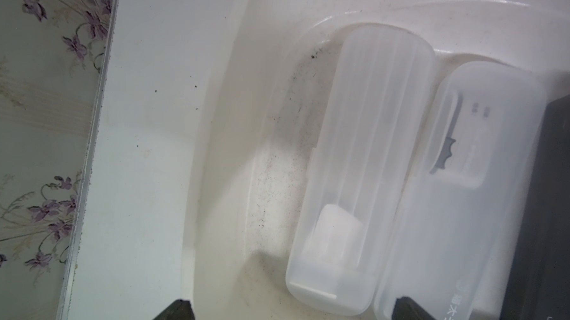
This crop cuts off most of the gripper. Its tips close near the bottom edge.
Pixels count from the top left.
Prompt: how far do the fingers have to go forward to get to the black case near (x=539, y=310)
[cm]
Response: 4.5

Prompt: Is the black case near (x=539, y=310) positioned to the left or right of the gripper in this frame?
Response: right

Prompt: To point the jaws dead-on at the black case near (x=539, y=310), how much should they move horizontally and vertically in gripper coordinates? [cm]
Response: right: 19.1, down: 6.6

